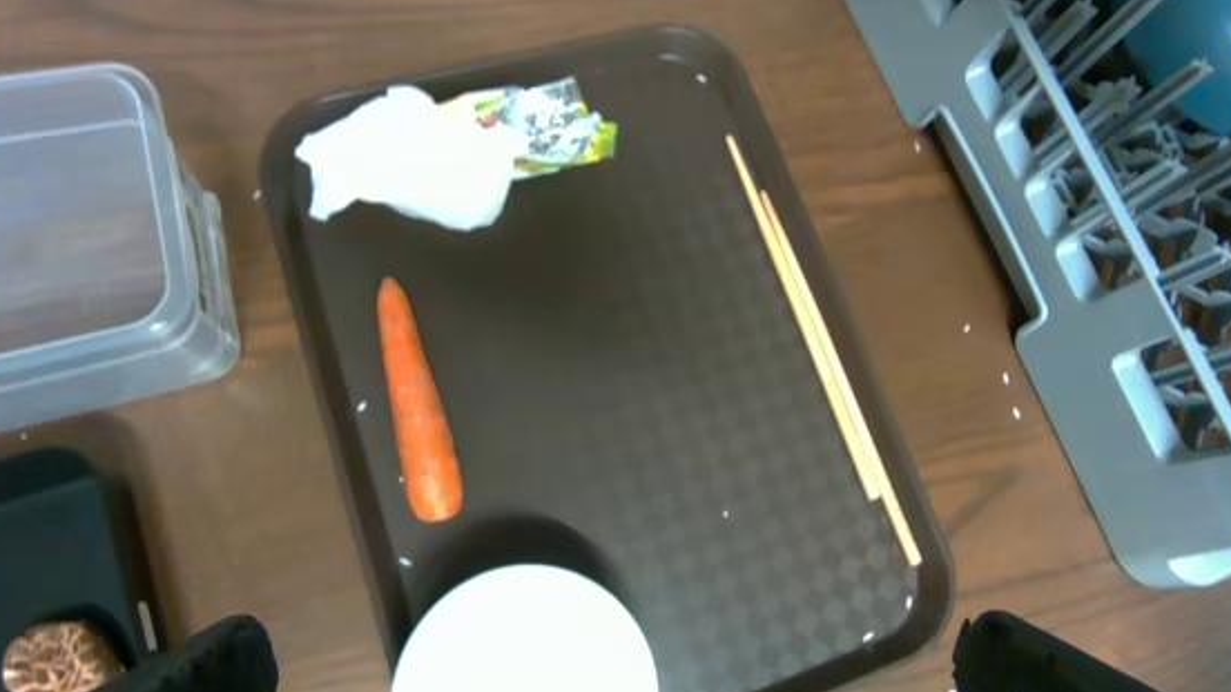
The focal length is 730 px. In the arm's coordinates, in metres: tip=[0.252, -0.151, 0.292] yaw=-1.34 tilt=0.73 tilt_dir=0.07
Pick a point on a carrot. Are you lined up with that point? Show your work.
Carrot: at (418, 409)
Going straight down, the gripper lands at: (533, 606)
Gap right in the picture ≈ -0.065 m
Gap up in the picture ≈ 0.096 m
Picture right, in the arm's axes = (cos(yaw), sin(yaw)) = (cos(-1.34), sin(-1.34)) = (0.229, -0.973)
Picture up, in the arm's axes = (-sin(yaw), cos(yaw)) = (0.973, 0.229)
Move = gap right × picture right + gap up × picture up = -0.065 × (0.229, -0.973) + 0.096 × (0.973, 0.229) = (0.079, 0.085) m
New position = tip + move = (0.252, -0.151) + (0.079, 0.085) = (0.331, -0.066) m
Length of the move = √(0.079² + 0.085²) = 0.116 m
Lined up (within 0.02 m)? 0.116 ≥ 0.02, so no
